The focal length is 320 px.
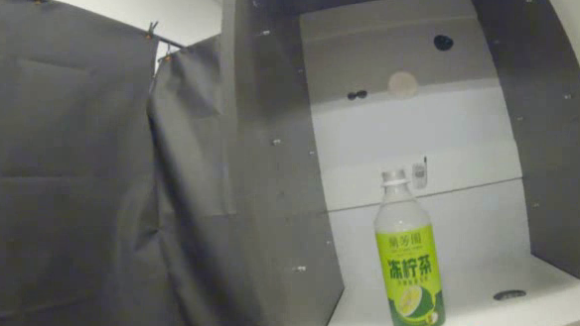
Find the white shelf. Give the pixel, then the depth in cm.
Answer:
(531,309), 27.1 cm

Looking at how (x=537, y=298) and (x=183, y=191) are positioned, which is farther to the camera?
(x=183, y=191)

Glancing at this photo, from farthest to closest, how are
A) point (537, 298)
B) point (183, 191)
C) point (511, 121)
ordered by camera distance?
point (183, 191), point (511, 121), point (537, 298)

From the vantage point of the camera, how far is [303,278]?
1.218 ft

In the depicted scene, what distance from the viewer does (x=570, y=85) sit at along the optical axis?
0.849 ft

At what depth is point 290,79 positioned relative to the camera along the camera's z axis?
502 mm

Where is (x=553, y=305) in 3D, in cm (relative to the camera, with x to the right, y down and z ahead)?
(31.4, 20.7, 25.4)

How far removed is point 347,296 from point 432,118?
1.329 ft

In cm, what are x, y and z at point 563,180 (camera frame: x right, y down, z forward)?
(37.3, 2.5, 31.9)

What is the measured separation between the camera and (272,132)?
15.22 inches

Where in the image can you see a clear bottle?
(409,260)

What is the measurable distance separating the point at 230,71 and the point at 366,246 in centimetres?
42.2

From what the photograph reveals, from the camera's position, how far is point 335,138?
1.941 feet

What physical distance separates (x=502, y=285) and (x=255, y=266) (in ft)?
1.24

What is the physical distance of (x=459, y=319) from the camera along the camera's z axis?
32.2cm

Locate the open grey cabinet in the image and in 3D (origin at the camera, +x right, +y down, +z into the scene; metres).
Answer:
(272, 142), at (-0.021, -0.028, 0.379)

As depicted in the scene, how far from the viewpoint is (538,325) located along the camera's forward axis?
9.08 inches

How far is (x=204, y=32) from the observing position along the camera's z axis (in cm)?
231.0

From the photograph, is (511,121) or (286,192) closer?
(286,192)

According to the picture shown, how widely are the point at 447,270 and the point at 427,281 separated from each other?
264 millimetres
